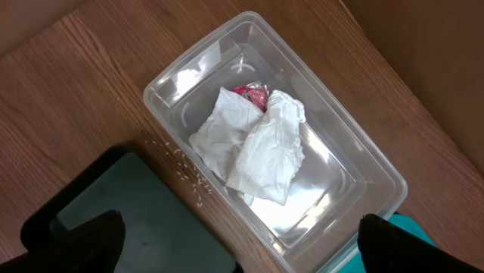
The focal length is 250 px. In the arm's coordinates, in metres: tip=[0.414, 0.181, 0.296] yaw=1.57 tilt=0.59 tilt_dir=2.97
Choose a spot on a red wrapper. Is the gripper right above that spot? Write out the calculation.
Red wrapper: pixel (254, 91)
Spot straight below the gripper: (222, 182)
Error right in the image ≈ 0.049 m
Error up in the image ≈ 0.140 m
Image right, in the arm's axes = (cos(yaw), sin(yaw)) = (cos(1.57), sin(1.57)) = (0.001, 1.000)
Image up, in the arm's axes = (-sin(yaw), cos(yaw)) = (-1.000, 0.001)
Move = error right · image right + error up · image up = 0.049 · (0.001, 1.000) + 0.140 · (-1.000, 0.001) = (-0.140, 0.049) m
Target = tip + move = (0.414, 0.181) + (-0.140, 0.049) = (0.274, 0.230) m
Distance to move = √((-0.140)² + 0.049²) = 0.148 m
Lined up (within 0.02 m)? 0.148 ≥ 0.02, so no
